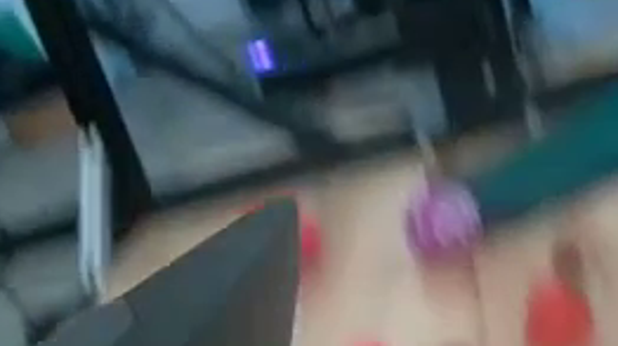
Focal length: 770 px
The actual distance between the spot at (199,330) and the spot at (97,81) is close to 30 in.
Comparing the spot at (229,337) with the spot at (409,213), the object at greater depth is the spot at (409,213).
Comparing how far the spot at (97,81) and the spot at (199,330) are from the camera, the nearer is the spot at (199,330).
The spot at (392,140) has a depth from the camera of 31 in.
